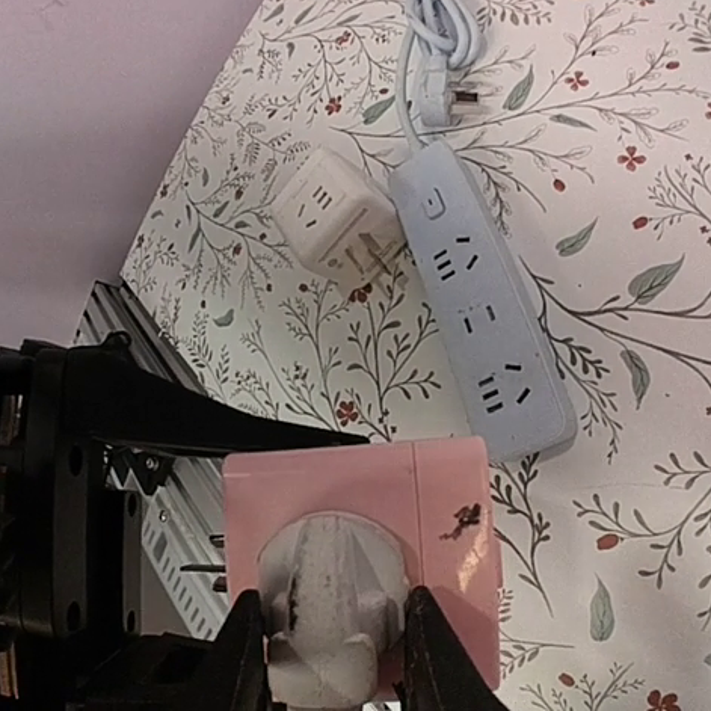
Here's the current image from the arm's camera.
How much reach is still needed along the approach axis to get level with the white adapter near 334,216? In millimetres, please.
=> 209 mm
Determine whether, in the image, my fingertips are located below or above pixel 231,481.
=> Below
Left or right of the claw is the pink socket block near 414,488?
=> Right
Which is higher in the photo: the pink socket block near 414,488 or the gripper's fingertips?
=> The pink socket block near 414,488
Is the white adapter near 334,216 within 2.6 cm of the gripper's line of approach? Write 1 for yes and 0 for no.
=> 0
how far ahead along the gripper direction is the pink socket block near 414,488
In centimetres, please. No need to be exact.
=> 2 cm
